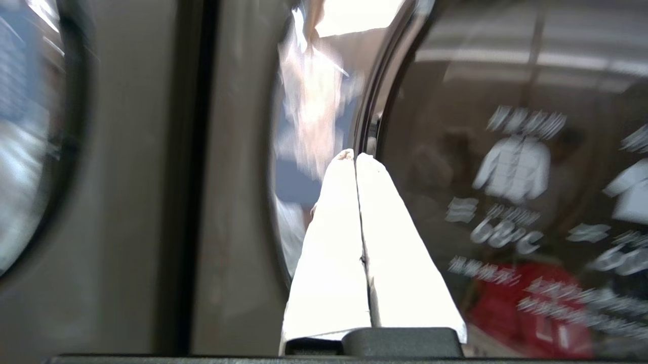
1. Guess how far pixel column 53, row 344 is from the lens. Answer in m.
0.328 m
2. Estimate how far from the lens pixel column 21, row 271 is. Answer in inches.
12.5 in
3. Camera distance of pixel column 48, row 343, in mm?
327 mm
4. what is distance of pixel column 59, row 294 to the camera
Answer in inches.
13.2 in
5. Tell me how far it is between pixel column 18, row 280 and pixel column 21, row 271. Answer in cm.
0.9 cm
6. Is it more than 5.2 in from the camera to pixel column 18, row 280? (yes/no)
Yes
